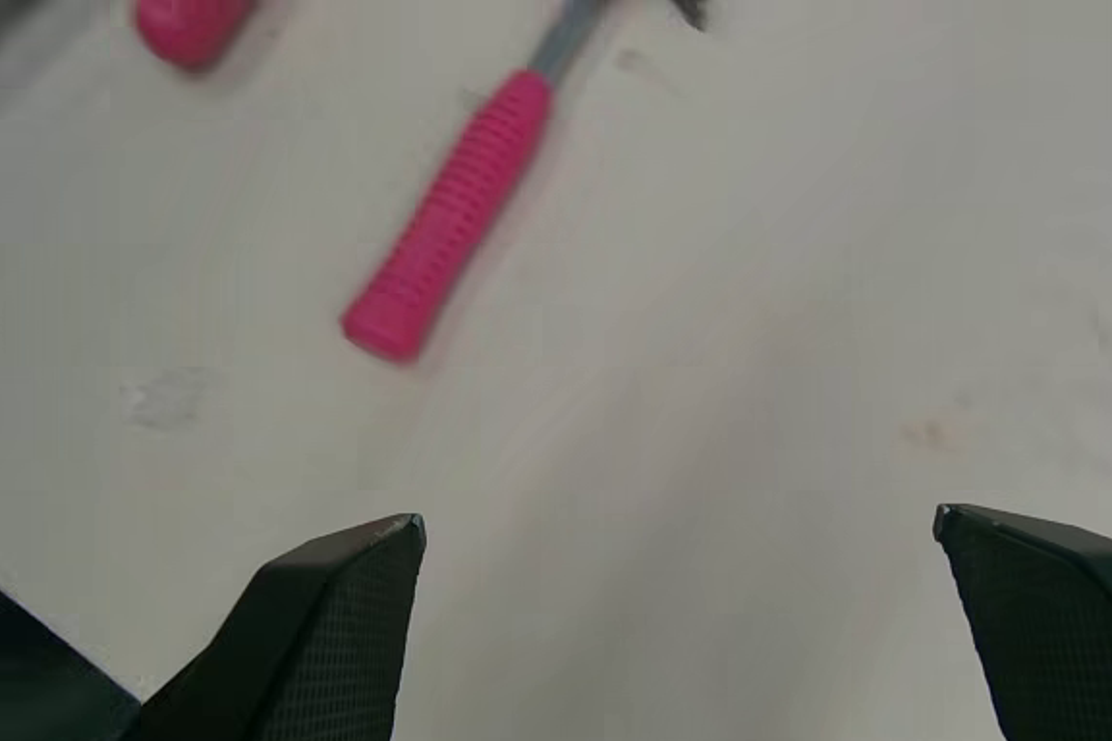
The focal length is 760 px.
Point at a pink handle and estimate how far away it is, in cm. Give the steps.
Pixel: (392, 315)
Edge pixels: (427, 195), (485, 233)
Size in pixels = sqrt((485 - 427)^2 + (233 - 195)^2) = 69 px
Real size: about 2.0 cm
Depth = focal length * real size / size in pixels = 760 * 2.0 / 69 = 22.0 cm
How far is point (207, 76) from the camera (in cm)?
25.2
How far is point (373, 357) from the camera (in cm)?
23.1
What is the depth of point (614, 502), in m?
0.224
